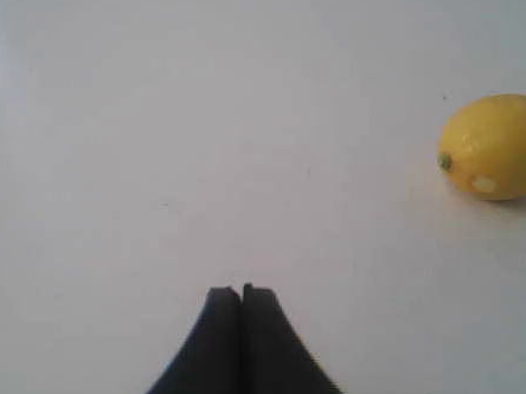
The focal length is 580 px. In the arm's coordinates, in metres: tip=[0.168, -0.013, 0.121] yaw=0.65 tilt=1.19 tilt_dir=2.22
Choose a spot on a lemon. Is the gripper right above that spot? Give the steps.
Lemon: at (504, 146)
Spot straight below the gripper: below the image
Gap right in the image ≈ 0.130 m
Gap up in the image ≈ 0.155 m
Image right, in the arm's axes = (cos(yaw), sin(yaw)) = (cos(0.65), sin(0.65)) = (0.796, 0.605)
Image up, in the arm's axes = (-sin(yaw), cos(yaw)) = (-0.605, 0.796)
Move = gap right × image right + gap up × image up = 0.130 × (0.796, 0.605) + 0.155 × (-0.605, 0.796) = (0.010, 0.202) m
Target = tip + move = (0.168, -0.013) + (0.010, 0.202) = (0.178, 0.189) m
Length of the move = √(0.010² + 0.202²) = 0.202 m
Lined up (within 0.02 m)? 0.202 ≥ 0.02, so no
